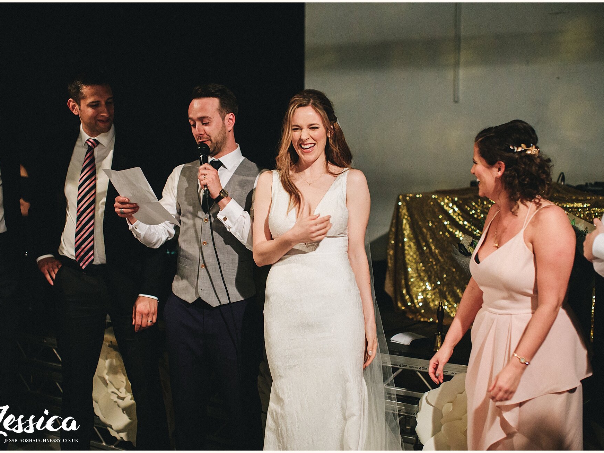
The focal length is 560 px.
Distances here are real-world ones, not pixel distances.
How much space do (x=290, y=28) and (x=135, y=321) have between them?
3115 millimetres

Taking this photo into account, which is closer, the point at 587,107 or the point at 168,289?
the point at 168,289

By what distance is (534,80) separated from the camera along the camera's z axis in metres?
5.12

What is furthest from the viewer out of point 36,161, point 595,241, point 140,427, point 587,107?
point 587,107

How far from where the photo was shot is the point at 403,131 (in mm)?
5728

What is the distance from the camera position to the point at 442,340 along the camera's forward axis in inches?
119

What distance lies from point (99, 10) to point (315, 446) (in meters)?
3.14

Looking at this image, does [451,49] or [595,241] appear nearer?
[595,241]

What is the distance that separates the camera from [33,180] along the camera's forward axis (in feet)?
12.4

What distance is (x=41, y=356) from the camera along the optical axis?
3803 millimetres

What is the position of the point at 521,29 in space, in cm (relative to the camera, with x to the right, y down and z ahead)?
(201, -181, 516)

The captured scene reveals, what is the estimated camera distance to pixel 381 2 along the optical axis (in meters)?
5.72

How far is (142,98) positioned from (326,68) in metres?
2.80

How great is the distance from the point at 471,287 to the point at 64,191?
2.05 m

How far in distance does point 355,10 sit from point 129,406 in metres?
4.47

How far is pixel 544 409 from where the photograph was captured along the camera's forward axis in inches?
81.0

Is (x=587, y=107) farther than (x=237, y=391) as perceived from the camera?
Yes

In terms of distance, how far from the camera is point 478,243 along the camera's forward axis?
2.31 meters

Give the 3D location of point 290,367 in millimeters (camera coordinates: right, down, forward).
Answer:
(-50, 597, 2381)

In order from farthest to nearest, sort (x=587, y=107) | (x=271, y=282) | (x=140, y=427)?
1. (x=587, y=107)
2. (x=140, y=427)
3. (x=271, y=282)

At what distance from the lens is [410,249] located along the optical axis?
4.45 meters

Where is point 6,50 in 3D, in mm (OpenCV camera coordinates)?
(-1896, -1125, 3610)

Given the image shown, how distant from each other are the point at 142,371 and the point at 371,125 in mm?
3805
